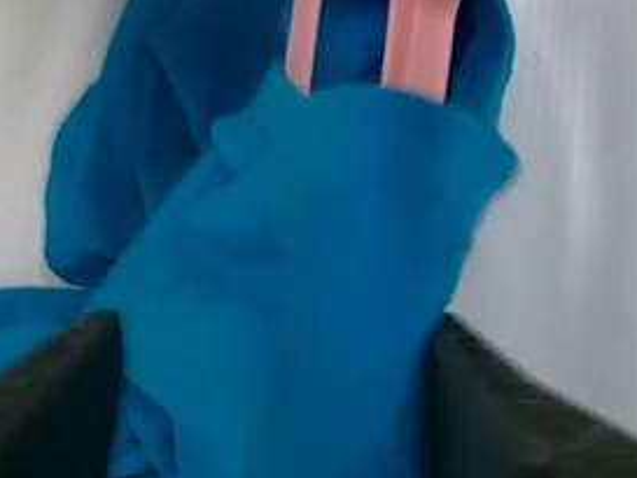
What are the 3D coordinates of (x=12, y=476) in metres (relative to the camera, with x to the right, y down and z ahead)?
(-0.032, 0.025, 0.094)

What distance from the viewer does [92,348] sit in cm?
13.0

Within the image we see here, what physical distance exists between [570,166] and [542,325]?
0.065m

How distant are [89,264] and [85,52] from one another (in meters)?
0.102

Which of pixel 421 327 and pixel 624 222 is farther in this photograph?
pixel 624 222

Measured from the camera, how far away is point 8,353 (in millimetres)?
348

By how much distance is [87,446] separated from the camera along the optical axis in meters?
0.127

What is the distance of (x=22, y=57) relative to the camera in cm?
40.9

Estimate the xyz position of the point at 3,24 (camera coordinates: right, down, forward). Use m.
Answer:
(-0.143, -0.098, 0.411)

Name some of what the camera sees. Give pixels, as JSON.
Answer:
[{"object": "blue fabric", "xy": [295, 362]}]

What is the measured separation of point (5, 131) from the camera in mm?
410

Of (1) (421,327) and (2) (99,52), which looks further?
(2) (99,52)

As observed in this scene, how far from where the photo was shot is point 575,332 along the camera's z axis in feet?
1.211

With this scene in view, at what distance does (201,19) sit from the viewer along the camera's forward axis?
0.363 m

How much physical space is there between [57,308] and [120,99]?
3.60 inches

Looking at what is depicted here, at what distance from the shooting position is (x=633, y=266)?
0.366 metres

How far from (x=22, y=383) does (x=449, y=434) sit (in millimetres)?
54
